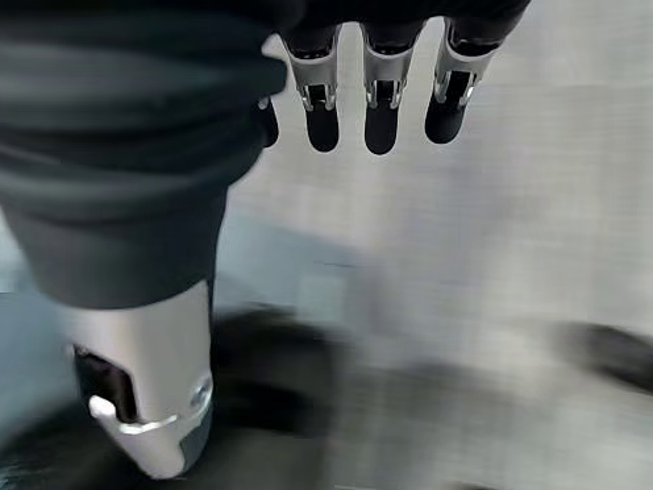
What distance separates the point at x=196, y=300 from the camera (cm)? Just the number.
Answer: 7.2
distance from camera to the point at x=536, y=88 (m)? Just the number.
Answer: 0.524
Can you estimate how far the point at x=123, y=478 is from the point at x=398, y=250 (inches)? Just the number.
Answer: 17.5
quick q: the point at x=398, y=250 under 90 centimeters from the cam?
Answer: Yes.
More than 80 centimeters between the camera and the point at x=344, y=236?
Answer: No.
